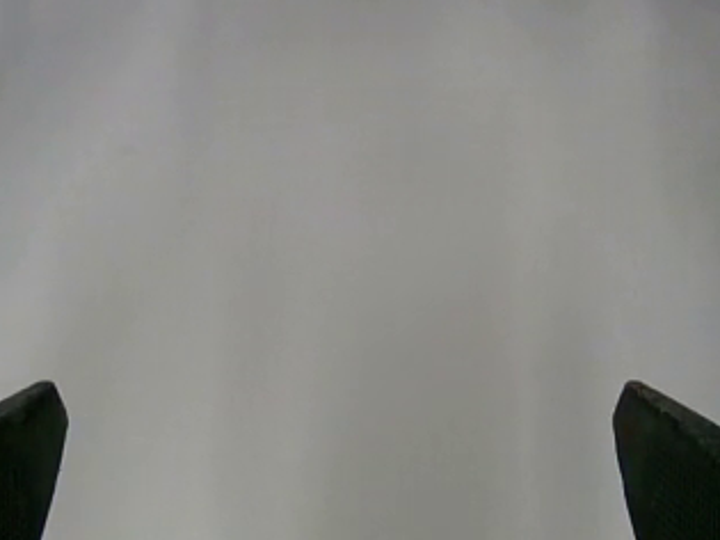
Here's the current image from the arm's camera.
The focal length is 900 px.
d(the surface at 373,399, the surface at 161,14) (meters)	0.27
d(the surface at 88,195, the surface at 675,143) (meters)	0.31
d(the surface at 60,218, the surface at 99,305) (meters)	0.06
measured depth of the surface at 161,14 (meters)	0.53
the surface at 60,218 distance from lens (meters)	0.49
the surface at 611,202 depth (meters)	0.40
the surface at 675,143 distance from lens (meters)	0.41
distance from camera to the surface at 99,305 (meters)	0.46
